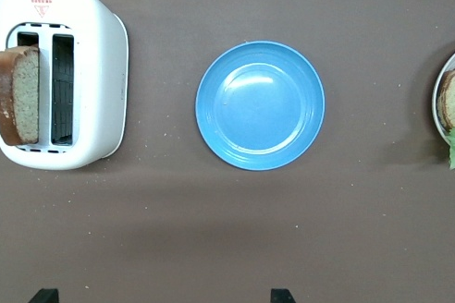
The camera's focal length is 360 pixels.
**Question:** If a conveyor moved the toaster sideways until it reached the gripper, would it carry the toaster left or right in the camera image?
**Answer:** Right

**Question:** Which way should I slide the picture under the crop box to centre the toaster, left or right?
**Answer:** Right

